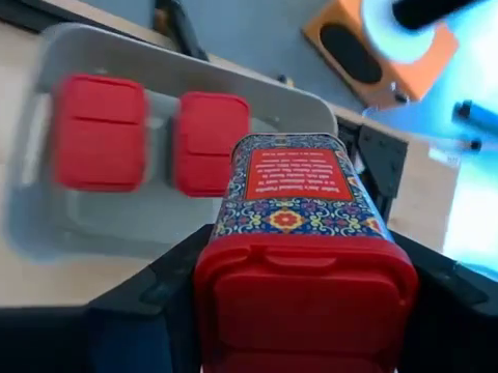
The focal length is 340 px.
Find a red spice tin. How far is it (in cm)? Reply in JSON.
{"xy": [306, 280], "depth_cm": 6.5}
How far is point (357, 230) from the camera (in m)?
0.073
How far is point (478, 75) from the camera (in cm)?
163.9
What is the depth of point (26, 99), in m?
0.249
